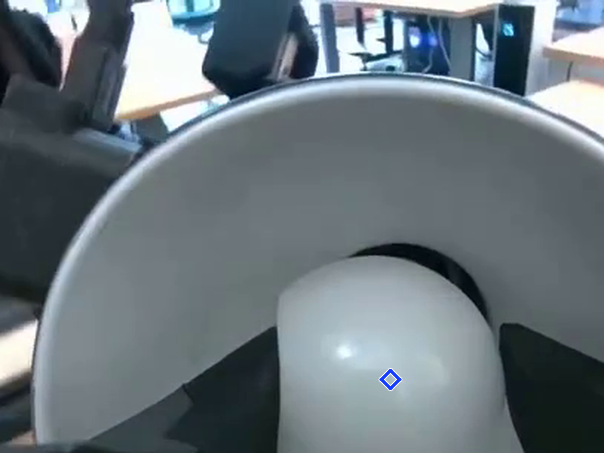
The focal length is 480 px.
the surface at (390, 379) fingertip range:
2 cm
